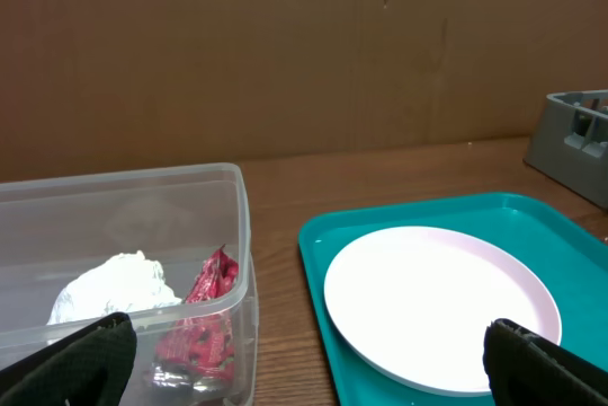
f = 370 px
Gripper-view vertical move to the small red wrapper at column 194, row 347	Down.
distance from fingertips to the large white round plate at column 421, row 282	0.27 meters.
L/R of the small red wrapper at column 194, row 347 w.r.t. gripper	Left.
the small red wrapper at column 194, row 347 camera range	0.20 meters.
